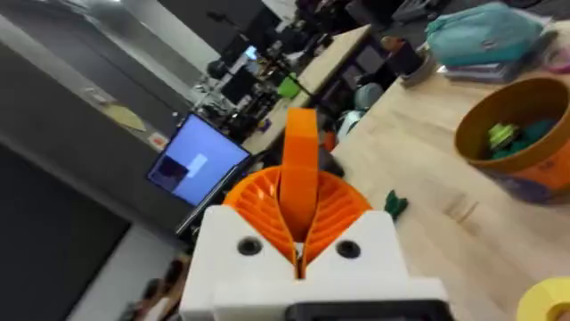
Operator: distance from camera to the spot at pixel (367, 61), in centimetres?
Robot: It's about 269.3 cm away.
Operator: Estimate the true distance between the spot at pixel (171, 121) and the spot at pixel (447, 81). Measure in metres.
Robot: It comes to 4.017 m.
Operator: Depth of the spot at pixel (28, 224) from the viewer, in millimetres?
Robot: That's 2573 mm.
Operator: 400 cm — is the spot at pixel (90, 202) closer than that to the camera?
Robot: yep
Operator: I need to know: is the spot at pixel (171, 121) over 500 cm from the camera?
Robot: nope
